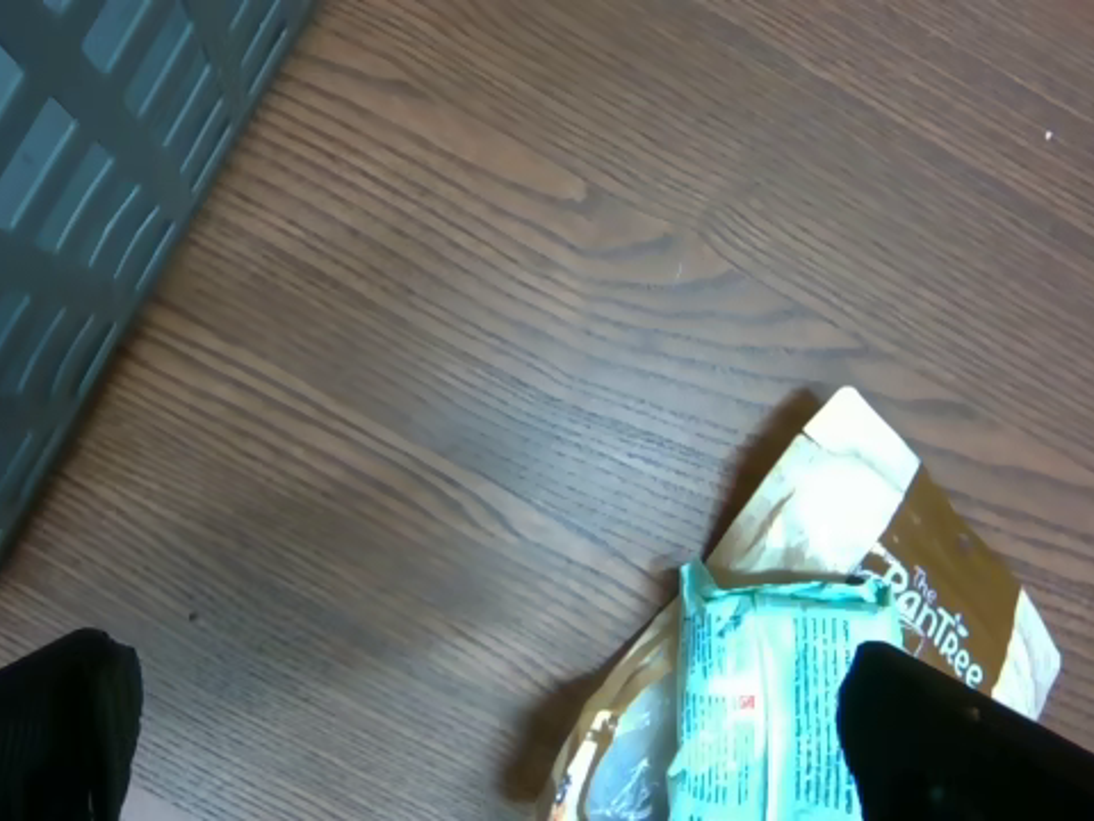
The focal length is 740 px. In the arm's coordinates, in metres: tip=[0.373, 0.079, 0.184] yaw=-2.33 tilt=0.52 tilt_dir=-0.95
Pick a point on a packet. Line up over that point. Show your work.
Packet: at (848, 511)
Where the gripper would land: (429, 525)
Error right in the picture ~ 0.150 m
Error up in the picture ~ 0.007 m
Picture right, in the arm's axes = (cos(yaw), sin(yaw)) = (cos(-2.33), sin(-2.33)) = (-0.688, -0.725)
Picture up, in the arm's axes = (-sin(yaw), cos(yaw)) = (0.725, -0.688)
Move = error right * picture right + error up * picture up = 0.150 * (-0.688, -0.725) + 0.007 * (0.725, -0.688) = (-0.098, -0.114) m
Goal = tip + move = (0.373, 0.079) + (-0.098, -0.114) = (0.275, -0.035) m
Distance to move = sqrt((-0.098)**2 + (-0.114)**2) = 0.150 m
Lined up before the move (within 0.02 m)? 0.150 >= 0.02, so no
